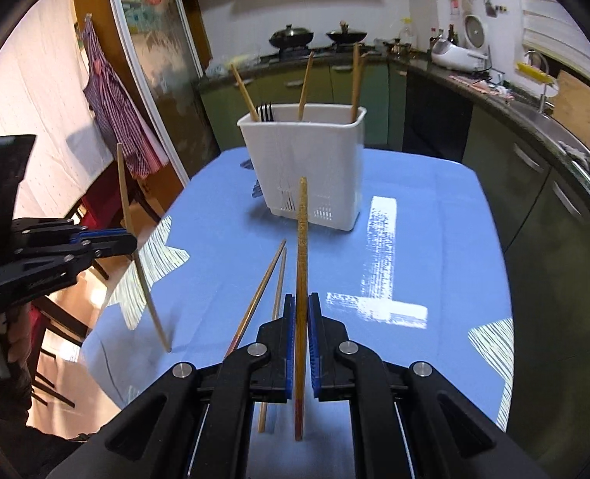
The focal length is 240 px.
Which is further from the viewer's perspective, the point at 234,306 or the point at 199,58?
the point at 199,58

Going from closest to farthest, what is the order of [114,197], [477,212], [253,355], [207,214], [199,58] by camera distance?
[253,355], [477,212], [207,214], [114,197], [199,58]

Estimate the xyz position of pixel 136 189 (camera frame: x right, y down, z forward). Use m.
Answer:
(-1.048, -0.335, 1.300)

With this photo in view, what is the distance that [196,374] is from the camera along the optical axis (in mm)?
66

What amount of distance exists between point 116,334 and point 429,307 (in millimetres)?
439

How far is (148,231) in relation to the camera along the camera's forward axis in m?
1.60

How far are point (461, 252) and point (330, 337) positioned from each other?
0.28 meters

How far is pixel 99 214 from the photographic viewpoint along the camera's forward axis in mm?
954

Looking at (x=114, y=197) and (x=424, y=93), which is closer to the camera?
(x=424, y=93)

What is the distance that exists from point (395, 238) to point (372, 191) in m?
0.11

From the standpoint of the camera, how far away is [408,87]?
40.68 inches

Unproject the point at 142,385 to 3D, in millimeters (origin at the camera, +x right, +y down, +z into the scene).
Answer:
(-197, 186, 216)

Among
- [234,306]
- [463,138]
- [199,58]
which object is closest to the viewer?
[234,306]

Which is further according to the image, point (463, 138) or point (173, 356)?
point (463, 138)

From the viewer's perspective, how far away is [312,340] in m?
0.09

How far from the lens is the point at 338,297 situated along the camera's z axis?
0.874ft

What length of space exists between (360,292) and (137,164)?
1284 mm

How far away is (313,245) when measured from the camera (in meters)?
0.32

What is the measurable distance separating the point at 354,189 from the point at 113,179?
1384 mm

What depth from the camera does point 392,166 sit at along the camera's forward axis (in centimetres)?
41.3

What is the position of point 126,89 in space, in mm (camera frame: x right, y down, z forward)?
(-824, -742, 767)

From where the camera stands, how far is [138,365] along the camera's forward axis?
0.24 meters
